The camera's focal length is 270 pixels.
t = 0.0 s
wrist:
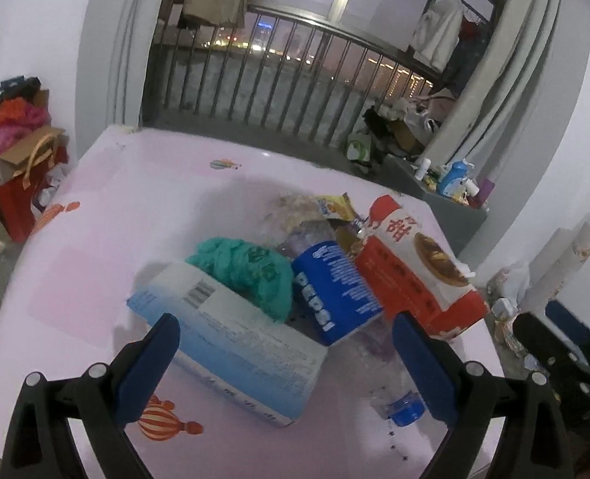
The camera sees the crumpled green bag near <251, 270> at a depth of 8 inches.
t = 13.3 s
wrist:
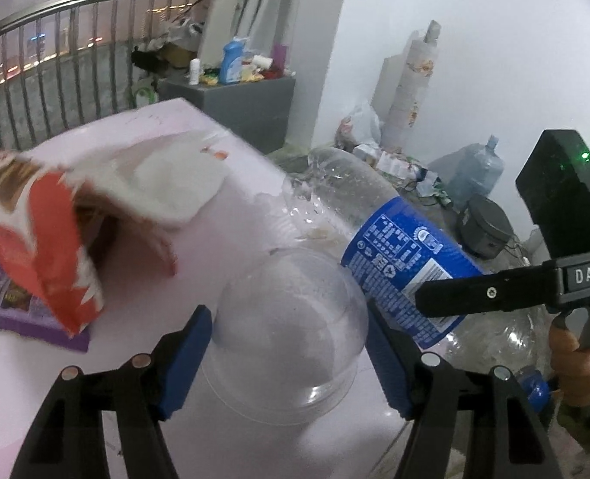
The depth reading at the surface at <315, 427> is 4 inches.
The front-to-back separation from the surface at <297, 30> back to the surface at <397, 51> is 8 inches.
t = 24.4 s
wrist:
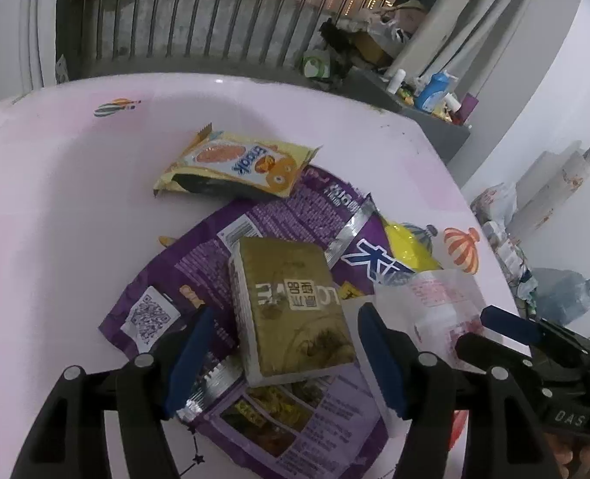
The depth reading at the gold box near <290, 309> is 4 inches.
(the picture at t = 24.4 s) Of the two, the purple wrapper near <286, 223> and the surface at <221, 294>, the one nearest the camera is the surface at <221, 294>.
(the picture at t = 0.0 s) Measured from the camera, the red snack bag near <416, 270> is 9 inches away.
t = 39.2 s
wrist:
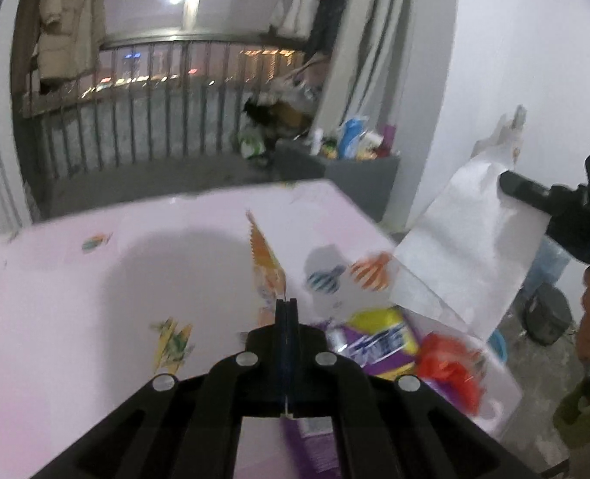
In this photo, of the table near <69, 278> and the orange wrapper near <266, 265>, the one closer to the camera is the orange wrapper.
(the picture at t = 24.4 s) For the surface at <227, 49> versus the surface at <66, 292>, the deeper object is the surface at <227, 49>.
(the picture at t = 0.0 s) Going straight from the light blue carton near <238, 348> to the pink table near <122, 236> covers 7 inches.
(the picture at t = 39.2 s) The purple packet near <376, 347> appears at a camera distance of 10 inches.
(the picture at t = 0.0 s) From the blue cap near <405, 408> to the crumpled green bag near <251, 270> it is 7 inches.
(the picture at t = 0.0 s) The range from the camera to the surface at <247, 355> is 7 inches.
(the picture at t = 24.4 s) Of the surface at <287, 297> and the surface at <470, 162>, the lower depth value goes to the surface at <287, 297>.
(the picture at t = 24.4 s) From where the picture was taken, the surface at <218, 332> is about 5 inches away.
